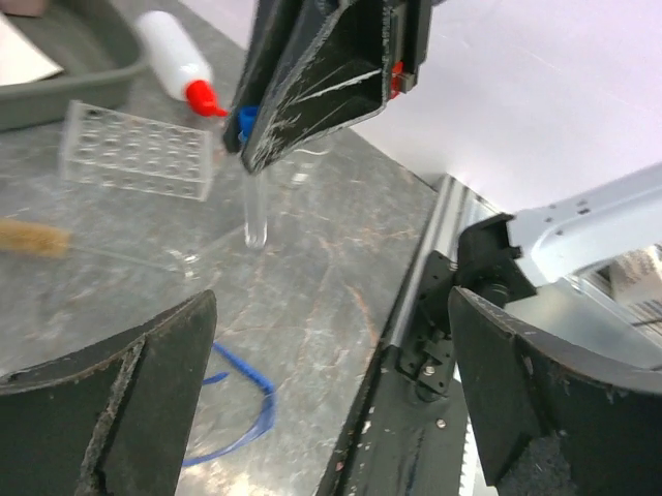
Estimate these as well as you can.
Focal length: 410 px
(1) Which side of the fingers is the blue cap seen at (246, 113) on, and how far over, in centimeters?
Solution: 4.1 left
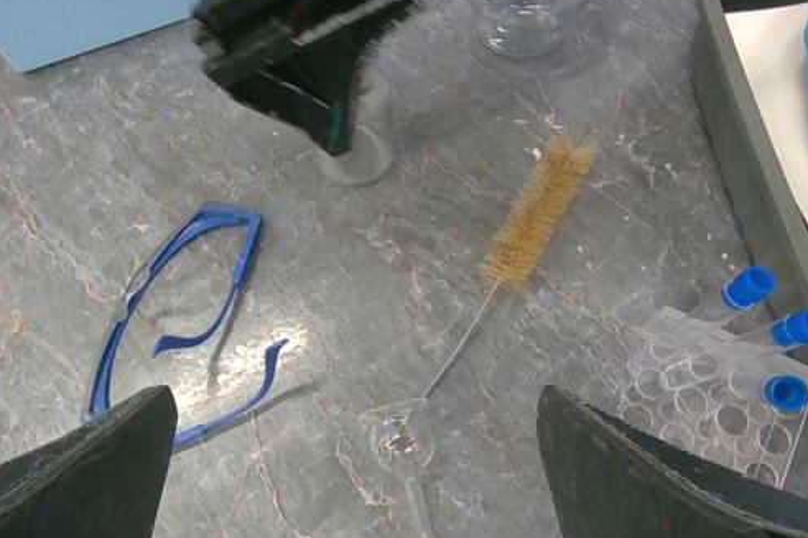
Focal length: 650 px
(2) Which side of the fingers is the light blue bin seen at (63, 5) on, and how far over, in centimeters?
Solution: 17.3 left
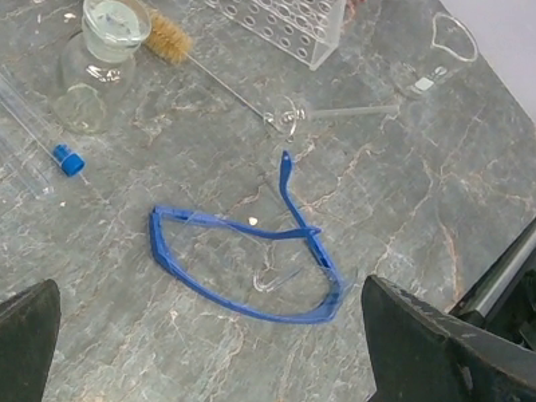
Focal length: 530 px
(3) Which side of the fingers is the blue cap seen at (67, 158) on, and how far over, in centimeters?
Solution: 9.1 left
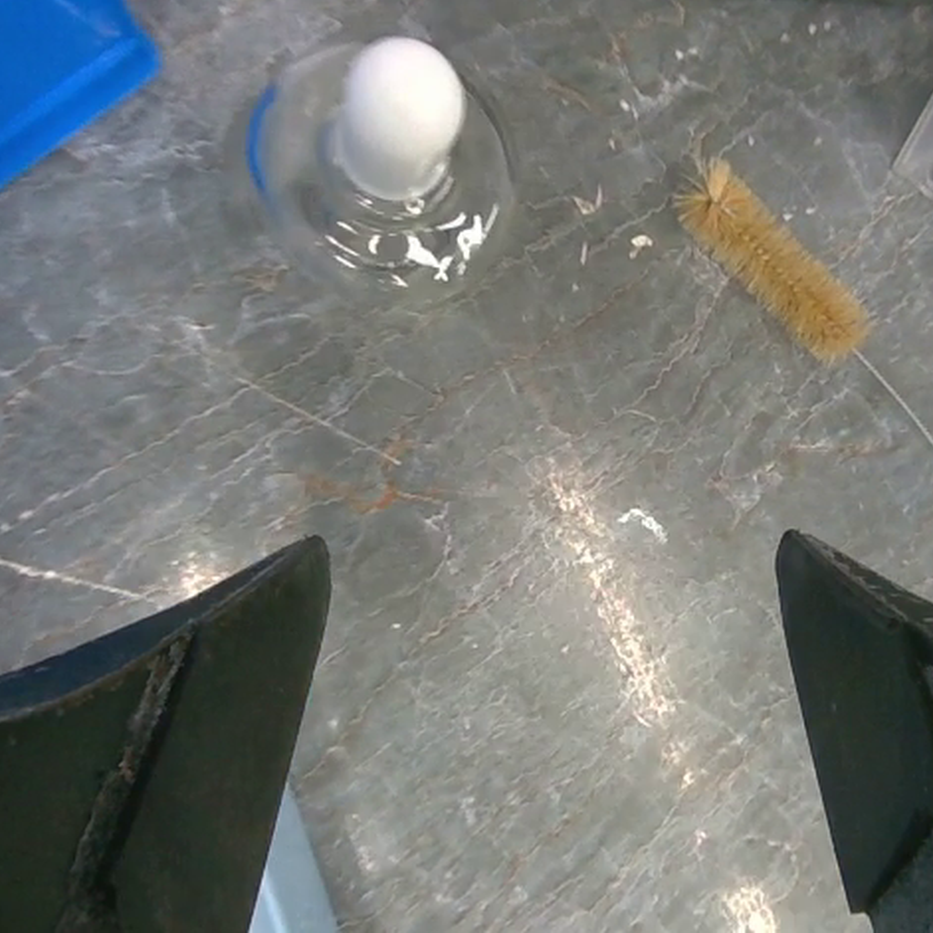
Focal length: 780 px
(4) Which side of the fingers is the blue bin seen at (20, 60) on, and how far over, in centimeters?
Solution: 14.0 left
